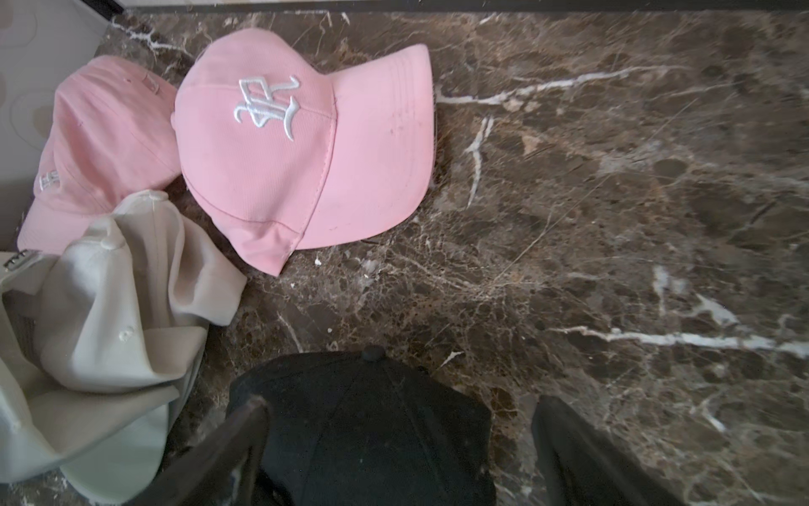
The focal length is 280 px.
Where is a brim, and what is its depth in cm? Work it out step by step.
Pixel: (377, 180)
Edges: (333, 141), (433, 160)
Size in the image = √((433 − 333)² + (160 − 141)²) = 102 px
Physical size ≈ 7.8 cm
Distance from the camera = focal length × physical size ÷ size in the image = 280 × 7.8 ÷ 102 = 21.4 cm
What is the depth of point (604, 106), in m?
0.200
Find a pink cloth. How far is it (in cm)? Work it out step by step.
Pixel: (307, 152)
Edges: (178, 143), (431, 168)
Size in the image = √((431 − 178)² + (168 − 143)²) = 254 px
Physical size ≈ 19.1 cm
Distance from the camera = focal length × physical size ÷ size in the image = 280 × 19.1 ÷ 254 = 21.1 cm
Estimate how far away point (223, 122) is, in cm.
19.8
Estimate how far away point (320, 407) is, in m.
0.152
